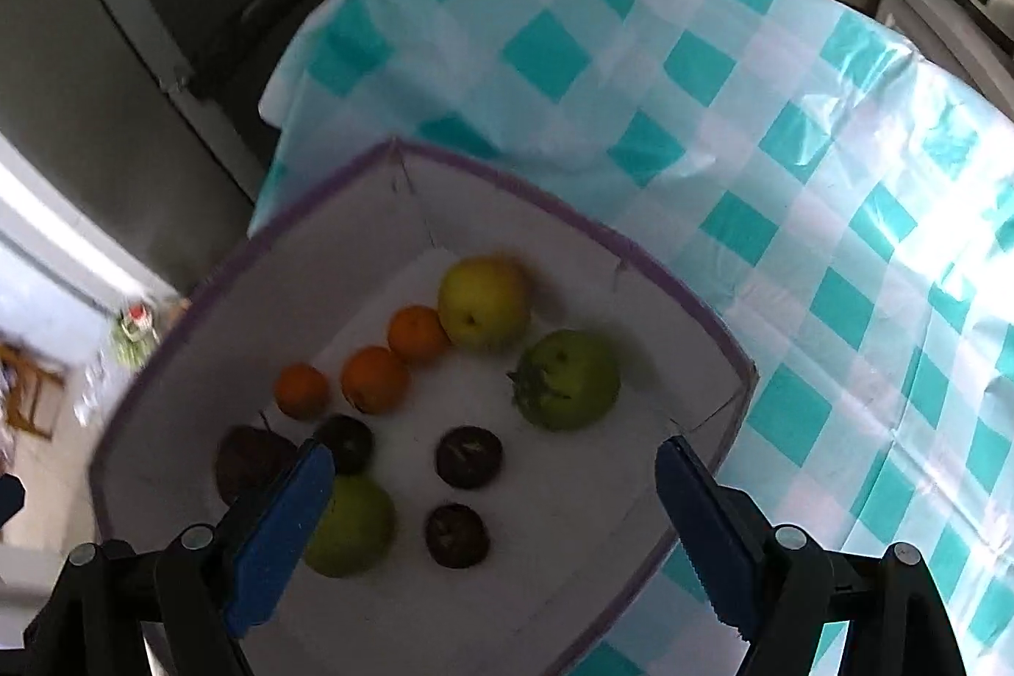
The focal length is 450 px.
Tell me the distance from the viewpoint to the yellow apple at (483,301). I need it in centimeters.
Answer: Around 27 cm
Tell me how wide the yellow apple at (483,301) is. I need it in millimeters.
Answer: Around 60 mm
